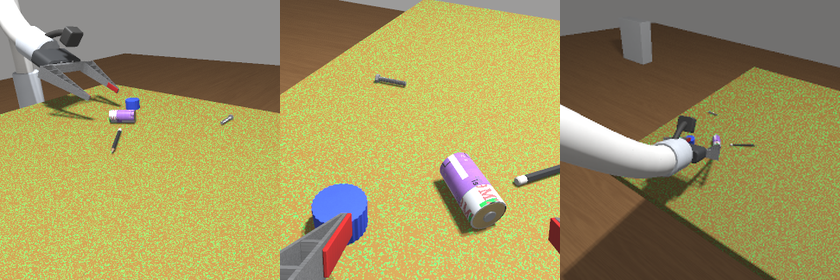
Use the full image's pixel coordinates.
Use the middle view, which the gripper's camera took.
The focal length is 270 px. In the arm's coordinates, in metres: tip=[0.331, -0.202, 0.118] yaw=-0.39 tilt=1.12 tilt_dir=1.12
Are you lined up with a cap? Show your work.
Cap: at (341, 203)
Going straight down, the gripper lands at: (436, 276)
Offset right in the image ~ -0.058 m
Offset up in the image ~ 0.029 m
Image right, in the arm's axes = (cos(yaw), sin(yaw)) = (cos(-0.39), sin(-0.39)) = (0.925, -0.380)
Image up, in the arm's axes = (-sin(yaw), cos(yaw)) = (0.380, 0.925)
Move = offset right * image right + offset up * image up = -0.058 * (0.925, -0.380) + 0.029 * (0.380, 0.925) = (-0.043, 0.049) m
Target = tip + move = (0.331, -0.202) + (-0.043, 0.049) = (0.288, -0.153) m
Distance to move = sqrt((-0.043)**2 + 0.049**2) = 0.065 m
Lined up (within 0.02 m)? 0.065 >= 0.02, so no
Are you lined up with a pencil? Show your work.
Pencil: at (550, 171)
Going straight down, the gripper lands at: (436, 276)
Offset right in the image ~ 0.097 m
Offset up in the image ~ 0.095 m
Image right, in the arm's axes = (cos(yaw), sin(yaw)) = (cos(-0.39), sin(-0.39)) = (0.925, -0.380)
Image up, in the arm's axes = (-sin(yaw), cos(yaw)) = (0.380, 0.925)
Move = offset right * image right + offset up * image up = 0.097 * (0.925, -0.380) + 0.095 * (0.380, 0.925) = (0.126, 0.051) m
Target = tip + move = (0.331, -0.202) + (0.126, 0.051) = (0.457, -0.151) m
Distance to move = sqrt(0.126**2 + 0.051**2) = 0.136 m
Lined up (within 0.02 m)? 0.136 >= 0.02, so no
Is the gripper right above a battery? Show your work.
Battery: at (472, 191)
Going straight down, the gripper lands at: (436, 276)
Offset right in the image ~ 0.020 m
Offset up in the image ~ 0.045 m
Image right, in the arm's axes = (cos(yaw), sin(yaw)) = (cos(-0.39), sin(-0.39)) = (0.925, -0.380)
Image up, in the arm's axes = (-sin(yaw), cos(yaw)) = (0.380, 0.925)
Move = offset right * image right + offset up * image up = 0.020 * (0.925, -0.380) + 0.045 * (0.380, 0.925) = (0.036, 0.034) m
Target = tip + move = (0.331, -0.202) + (0.036, 0.034) = (0.367, -0.168) m
Distance to move = sqrt(0.036**2 + 0.034**2) = 0.050 m
Lined up (within 0.02 m)? 0.050 >= 0.02, so no
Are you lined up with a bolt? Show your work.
Bolt: at (389, 81)
Going straight down, the gripper lands at: (436, 276)
Offset right in the image ~ -0.057 m
Offset up in the image ~ 0.241 m
Image right, in the arm's axes = (cos(yaw), sin(yaw)) = (cos(-0.39), sin(-0.39)) = (0.925, -0.380)
Image up, in the arm's axes = (-sin(yaw), cos(yaw)) = (0.380, 0.925)
Move = offset right * image right + offset up * image up = -0.057 * (0.925, -0.380) + 0.241 * (0.380, 0.925) = (0.039, 0.245) m
Target = tip + move = (0.331, -0.202) + (0.039, 0.245) = (0.370, 0.043) m
Distance to move = sqrt(0.039**2 + 0.245**2) = 0.248 m
Lined up (within 0.02 m)? 0.248 >= 0.02, so no
